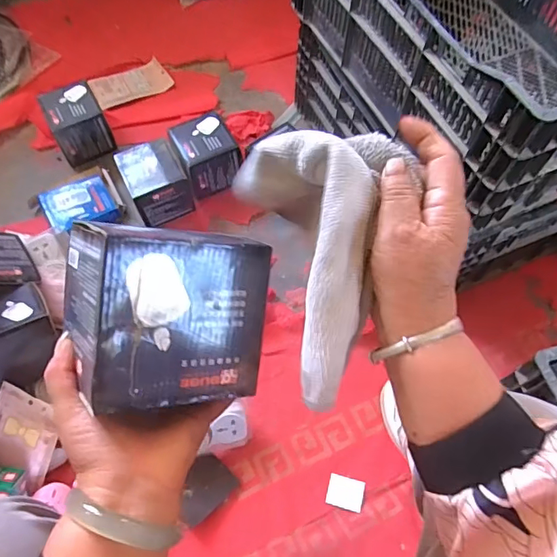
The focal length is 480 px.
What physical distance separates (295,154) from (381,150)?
5.9cm

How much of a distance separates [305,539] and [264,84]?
3.297ft

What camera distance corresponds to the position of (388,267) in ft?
0.944

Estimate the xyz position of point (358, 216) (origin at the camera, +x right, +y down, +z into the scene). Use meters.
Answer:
(0.050, -0.038, 0.297)

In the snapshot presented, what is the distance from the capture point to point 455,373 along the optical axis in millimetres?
277

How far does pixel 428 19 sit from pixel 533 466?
57.6cm

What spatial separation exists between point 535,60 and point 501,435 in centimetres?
89.6

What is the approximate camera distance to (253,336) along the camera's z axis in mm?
340

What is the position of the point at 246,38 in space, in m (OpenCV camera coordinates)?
(-0.087, -0.641, 1.277)

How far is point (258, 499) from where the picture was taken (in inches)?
29.78

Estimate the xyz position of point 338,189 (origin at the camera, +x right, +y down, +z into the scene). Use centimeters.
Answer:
(3.6, -5.4, 29.1)

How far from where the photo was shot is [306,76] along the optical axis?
1.039 metres

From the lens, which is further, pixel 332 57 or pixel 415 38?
pixel 332 57

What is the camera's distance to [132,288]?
0.287 metres

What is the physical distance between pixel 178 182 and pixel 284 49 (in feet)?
1.836

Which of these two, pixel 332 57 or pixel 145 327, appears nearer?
pixel 145 327

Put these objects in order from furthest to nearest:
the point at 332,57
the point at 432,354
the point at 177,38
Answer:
the point at 177,38 > the point at 332,57 > the point at 432,354

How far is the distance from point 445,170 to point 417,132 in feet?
0.121

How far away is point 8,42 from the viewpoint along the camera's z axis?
4.059 feet

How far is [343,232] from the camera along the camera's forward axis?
0.291m

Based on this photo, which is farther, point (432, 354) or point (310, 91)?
point (310, 91)

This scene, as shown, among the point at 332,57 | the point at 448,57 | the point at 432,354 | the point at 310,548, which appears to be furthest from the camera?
the point at 332,57

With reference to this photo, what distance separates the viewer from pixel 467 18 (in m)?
0.959
